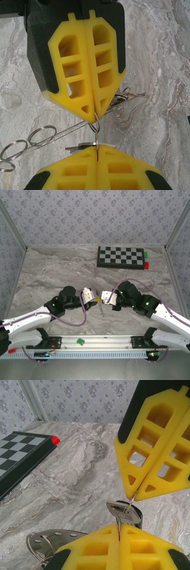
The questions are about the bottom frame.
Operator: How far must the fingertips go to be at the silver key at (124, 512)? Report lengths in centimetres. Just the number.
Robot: 1.5
